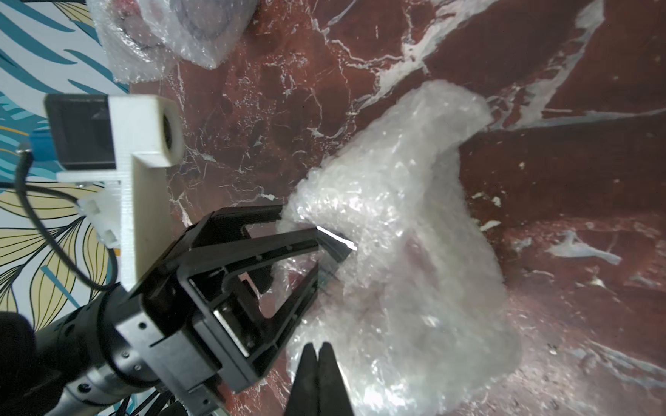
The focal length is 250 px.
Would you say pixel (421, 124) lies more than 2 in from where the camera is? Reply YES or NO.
YES
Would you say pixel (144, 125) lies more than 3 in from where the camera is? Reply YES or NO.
YES
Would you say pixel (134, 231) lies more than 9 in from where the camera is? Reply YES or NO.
NO
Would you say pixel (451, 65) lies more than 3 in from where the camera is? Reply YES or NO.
YES
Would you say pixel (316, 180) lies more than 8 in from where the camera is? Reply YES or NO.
NO
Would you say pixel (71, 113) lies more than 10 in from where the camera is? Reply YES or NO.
NO
